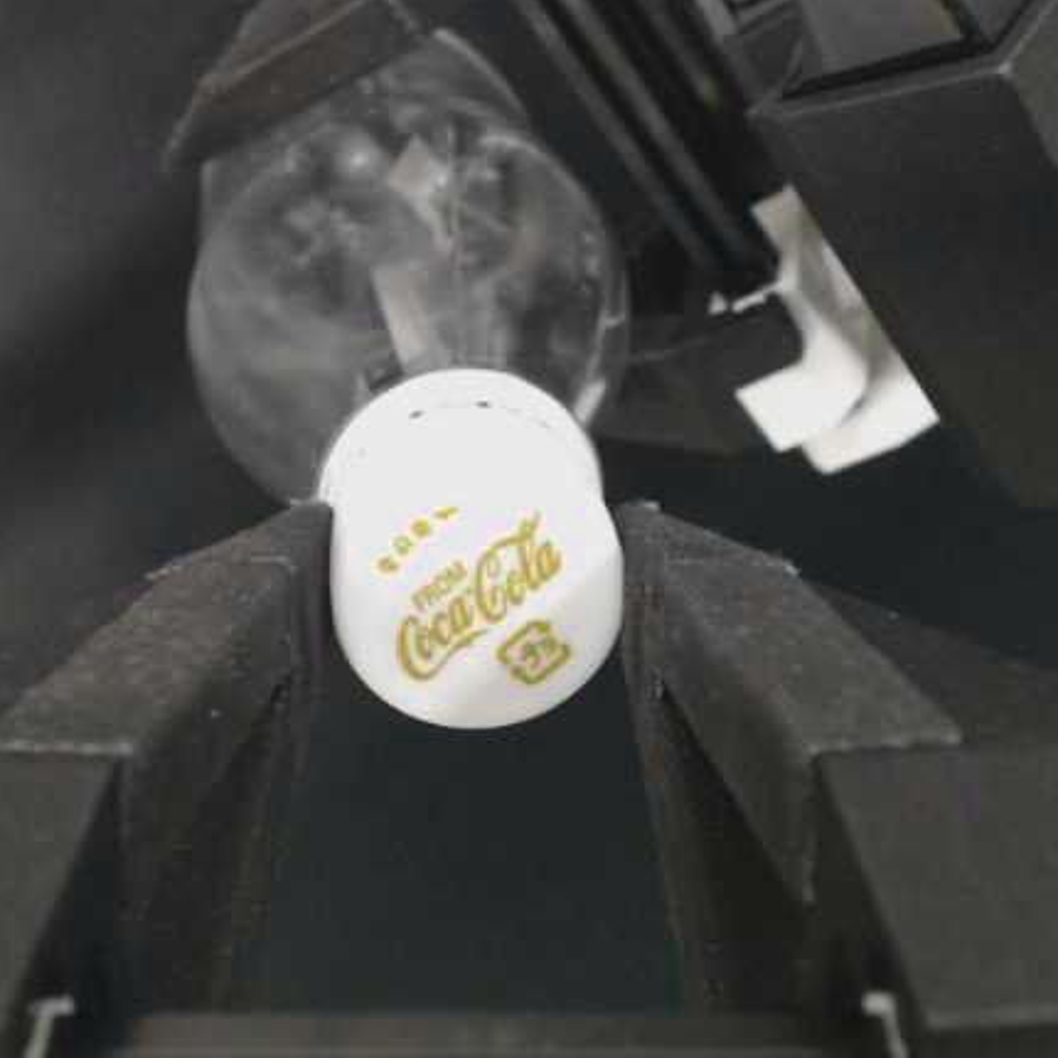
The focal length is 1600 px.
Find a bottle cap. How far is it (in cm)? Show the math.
Pixel: (476, 574)
Edge pixels: (453, 371), (494, 728)
Apparent span = sqrt((494 - 453)^2 + (728 - 371)^2) = 359 px
True span: about 3.7 cm
Distance from the camera = focal length * true span / apparent span = 1600 * 3.7 / 359 = 16.5 cm
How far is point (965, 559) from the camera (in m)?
0.404
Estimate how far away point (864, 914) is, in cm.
8.8
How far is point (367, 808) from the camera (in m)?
0.415
